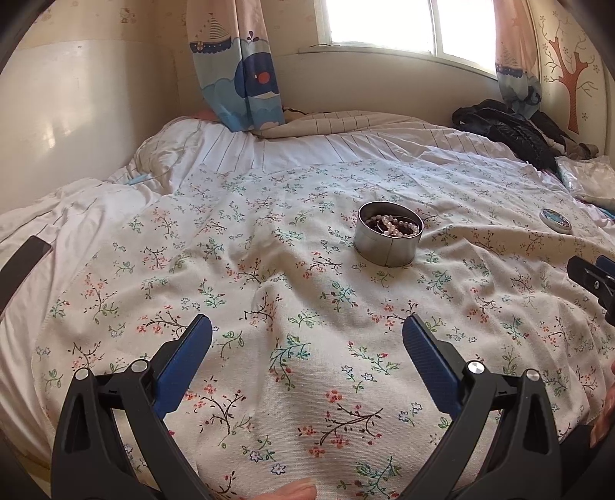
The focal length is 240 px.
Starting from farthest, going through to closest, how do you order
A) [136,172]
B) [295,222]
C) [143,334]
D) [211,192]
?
[136,172]
[211,192]
[295,222]
[143,334]

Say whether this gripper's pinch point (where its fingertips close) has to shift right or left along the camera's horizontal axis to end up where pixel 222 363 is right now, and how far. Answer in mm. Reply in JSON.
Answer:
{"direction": "left", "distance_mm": 77}

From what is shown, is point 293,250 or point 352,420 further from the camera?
point 293,250

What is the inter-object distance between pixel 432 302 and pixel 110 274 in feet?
1.371

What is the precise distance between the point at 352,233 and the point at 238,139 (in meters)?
0.664

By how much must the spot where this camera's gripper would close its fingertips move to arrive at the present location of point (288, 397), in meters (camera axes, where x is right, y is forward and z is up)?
(-0.012, 0.025, -0.077)

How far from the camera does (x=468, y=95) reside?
0.886 meters

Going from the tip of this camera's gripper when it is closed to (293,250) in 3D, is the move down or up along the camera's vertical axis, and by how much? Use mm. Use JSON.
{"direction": "up", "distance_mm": 34}

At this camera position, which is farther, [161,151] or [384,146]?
[384,146]

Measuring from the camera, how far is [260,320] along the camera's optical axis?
24.4 centimetres

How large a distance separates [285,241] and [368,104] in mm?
1036

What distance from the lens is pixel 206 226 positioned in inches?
14.58

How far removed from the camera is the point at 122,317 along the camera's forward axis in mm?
202

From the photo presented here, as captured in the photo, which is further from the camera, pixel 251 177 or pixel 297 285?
pixel 251 177

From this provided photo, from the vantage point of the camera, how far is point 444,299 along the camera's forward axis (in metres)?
0.248

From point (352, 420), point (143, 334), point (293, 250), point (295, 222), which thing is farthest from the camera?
point (295, 222)

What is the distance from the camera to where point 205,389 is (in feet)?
0.567

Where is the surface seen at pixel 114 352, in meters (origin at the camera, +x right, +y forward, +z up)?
(-0.189, 0.161, -0.100)

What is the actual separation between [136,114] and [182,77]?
43.7 centimetres

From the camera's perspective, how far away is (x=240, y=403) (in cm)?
16.6

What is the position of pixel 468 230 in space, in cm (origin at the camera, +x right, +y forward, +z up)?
(25.5, 30.7, 3.2)

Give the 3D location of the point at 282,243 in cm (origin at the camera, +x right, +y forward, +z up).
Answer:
(-3.1, 32.4, 1.0)

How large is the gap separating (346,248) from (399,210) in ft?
0.368

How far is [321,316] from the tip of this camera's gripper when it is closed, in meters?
0.123

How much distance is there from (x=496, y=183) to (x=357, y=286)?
56.5 cm

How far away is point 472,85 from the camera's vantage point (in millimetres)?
842

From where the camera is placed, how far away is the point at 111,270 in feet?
0.809
